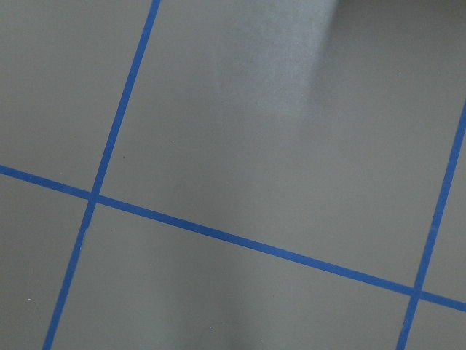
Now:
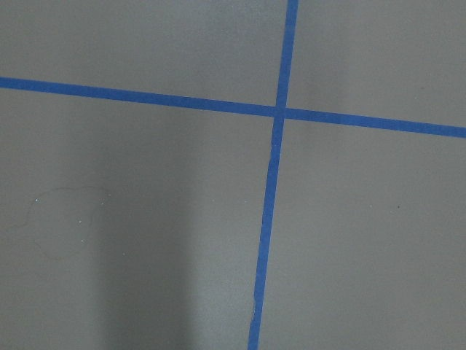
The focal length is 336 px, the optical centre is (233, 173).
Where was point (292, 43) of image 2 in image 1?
[434, 240]
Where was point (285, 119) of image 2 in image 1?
[420, 300]
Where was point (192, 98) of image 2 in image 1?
[348, 269]
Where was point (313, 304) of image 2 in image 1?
out of view
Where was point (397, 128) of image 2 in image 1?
out of view
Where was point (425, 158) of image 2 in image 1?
out of view
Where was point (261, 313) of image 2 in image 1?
out of view
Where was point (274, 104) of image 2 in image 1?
[412, 286]
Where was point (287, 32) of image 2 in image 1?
[432, 231]
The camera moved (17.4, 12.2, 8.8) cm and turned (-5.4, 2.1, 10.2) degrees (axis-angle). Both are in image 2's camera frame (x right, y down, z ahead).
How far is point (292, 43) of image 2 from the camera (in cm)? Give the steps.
Match in image 1: (434, 240)
Lens distortion: small
With the camera's turn undone = (434, 240) rotated by (5.4, -2.1, -10.2) degrees = (422, 172)
Parallax in x = 422 - 292 = 130 px
Pixels from centre = 422 - 233 = 189 px
Depth = (focal length × move right - pixels from centre × move ahead) / parallax = (336 × 17.4 - 189 × 8.8) / 130 = (5846.4 - 1663.2) / 130 = 4183.2 / 130 = 32.2 cm
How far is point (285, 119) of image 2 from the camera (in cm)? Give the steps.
Match in image 1: (420, 300)
Lens distortion: small
With the camera's turn undone = (420, 300) rotated by (5.4, -2.1, -10.2) degrees = (416, 231)
Parallax in x = 416 - 285 = 131 px
Pixels from centre = 416 - 233 = 183 px
Depth = (focal length × move right - pixels from centre × move ahead) / parallax = (336 × 17.4 - 183 × 8.8) / 131 = (5846.4 - 1610.4) / 131 = 4236 / 131 = 32.3 cm
